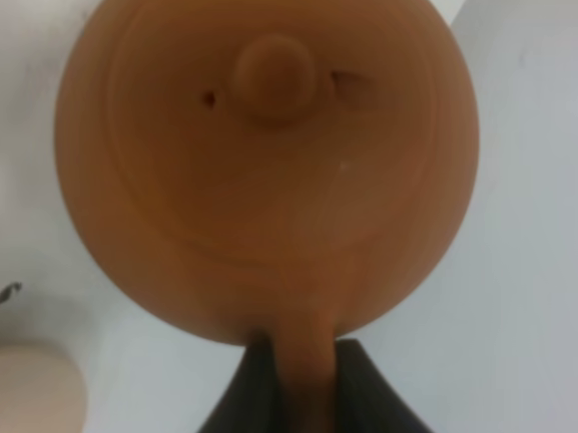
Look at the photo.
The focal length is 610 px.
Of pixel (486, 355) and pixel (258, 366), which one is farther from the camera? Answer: pixel (486, 355)
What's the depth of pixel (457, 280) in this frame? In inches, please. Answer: 14.8
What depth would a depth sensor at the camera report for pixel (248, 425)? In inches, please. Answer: 3.4
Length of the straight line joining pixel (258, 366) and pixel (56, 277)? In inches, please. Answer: 5.8
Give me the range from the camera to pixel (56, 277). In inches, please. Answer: 8.9
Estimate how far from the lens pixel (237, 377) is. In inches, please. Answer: 4.0
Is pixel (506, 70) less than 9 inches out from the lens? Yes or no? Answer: no
